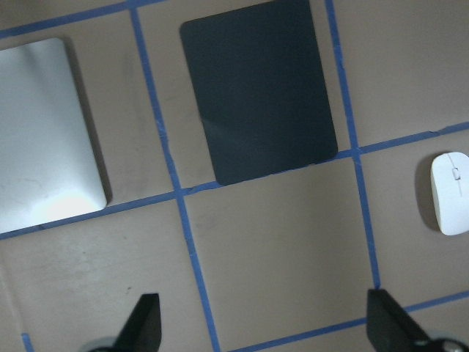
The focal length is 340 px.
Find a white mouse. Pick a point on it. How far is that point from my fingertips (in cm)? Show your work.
Where the fingertips would meet: at (261, 301), depth ≈ 16.0 cm
White mouse: at (450, 166), depth ≈ 45.2 cm
Ahead = object depth − fingertip depth = 45.2 − 16.0 = 29.2 cm
Right of the fingertips ≈ 27.2 cm
Down from the fingertips ≈ -6.9 cm
Total distance = √(ahead² + right² + down²) = √(29.2² + 27.2² + (-6.9)²) = 40.5 cm
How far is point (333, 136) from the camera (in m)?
0.443
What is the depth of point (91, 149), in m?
0.422
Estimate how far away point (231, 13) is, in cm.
41.4
